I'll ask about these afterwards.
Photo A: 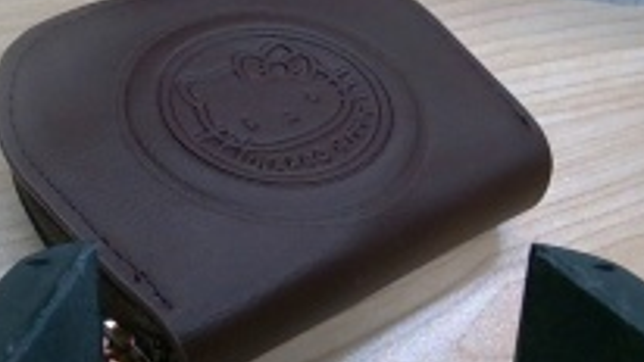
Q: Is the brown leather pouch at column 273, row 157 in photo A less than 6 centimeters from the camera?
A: No
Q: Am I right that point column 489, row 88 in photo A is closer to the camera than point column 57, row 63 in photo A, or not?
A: No
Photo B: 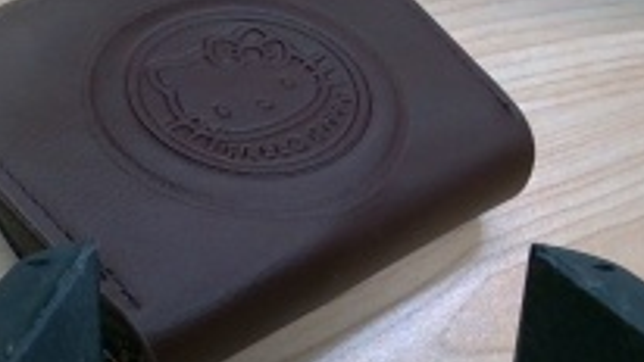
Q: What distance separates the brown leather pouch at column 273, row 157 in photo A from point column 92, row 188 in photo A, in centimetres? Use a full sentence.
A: Measured point to point, the brown leather pouch at column 273, row 157 in photo A and point column 92, row 188 in photo A are 3.5 centimeters apart.
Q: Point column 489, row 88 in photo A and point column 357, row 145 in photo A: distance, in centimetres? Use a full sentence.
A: Measured in 3D, the distance from point column 489, row 88 in photo A to point column 357, row 145 in photo A is 4.0 centimeters.
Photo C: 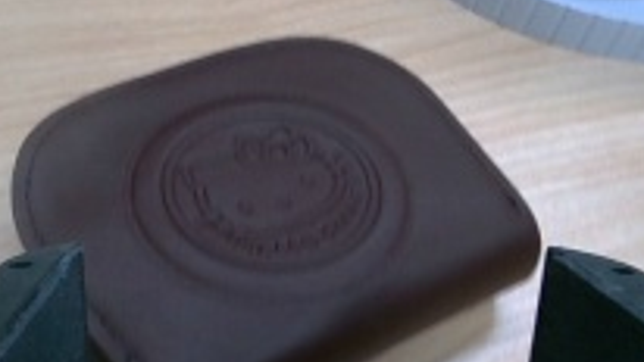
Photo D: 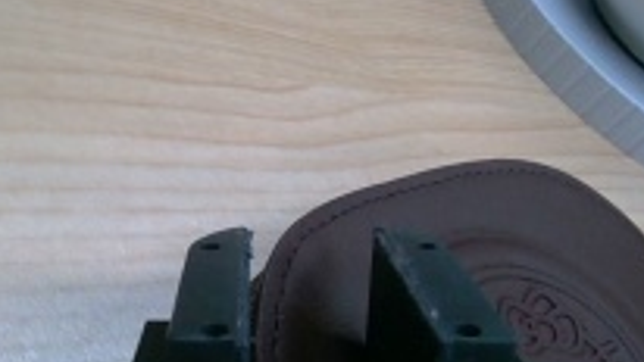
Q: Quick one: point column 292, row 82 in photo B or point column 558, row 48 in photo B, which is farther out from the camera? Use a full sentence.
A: Comparing how far point column 558, row 48 in photo B and point column 292, row 82 in photo B are from the camera, the farther is point column 558, row 48 in photo B.
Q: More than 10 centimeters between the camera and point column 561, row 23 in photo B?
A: Yes
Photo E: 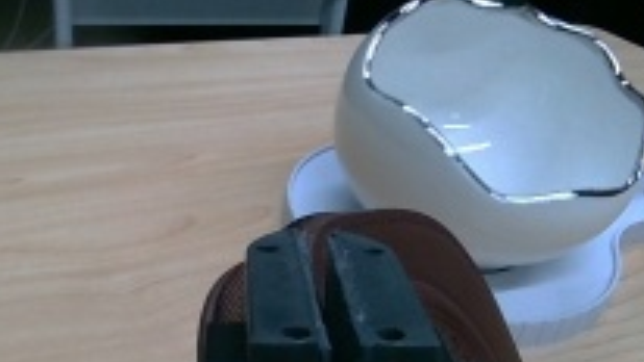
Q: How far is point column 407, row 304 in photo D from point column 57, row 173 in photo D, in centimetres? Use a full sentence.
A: Point column 407, row 304 in photo D and point column 57, row 173 in photo D are 7.8 centimeters apart.
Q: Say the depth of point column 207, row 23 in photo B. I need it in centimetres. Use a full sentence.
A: Judging by eye, point column 207, row 23 in photo B is 14.7 centimeters from the camera.
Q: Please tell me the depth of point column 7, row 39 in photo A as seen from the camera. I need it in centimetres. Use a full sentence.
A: Seen from the camera, point column 7, row 39 in photo A lies at a depth of 17.6 centimeters.
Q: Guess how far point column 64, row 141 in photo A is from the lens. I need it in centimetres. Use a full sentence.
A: Along the camera's viewing axis, point column 64, row 141 in photo A is 12.4 centimeters out.
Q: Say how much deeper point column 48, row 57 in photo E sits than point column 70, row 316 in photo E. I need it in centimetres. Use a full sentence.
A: Along the optical axis, point column 48, row 57 in photo E is offset behind point column 70, row 316 in photo E by 21.9 centimeters.
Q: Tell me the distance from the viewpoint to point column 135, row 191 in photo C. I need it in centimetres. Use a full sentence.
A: The distance from the camera to point column 135, row 191 in photo C comes out to 14.4 centimeters.
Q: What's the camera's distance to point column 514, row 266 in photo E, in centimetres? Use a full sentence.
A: Along the camera's viewing axis, point column 514, row 266 in photo E is 30.8 centimeters out.
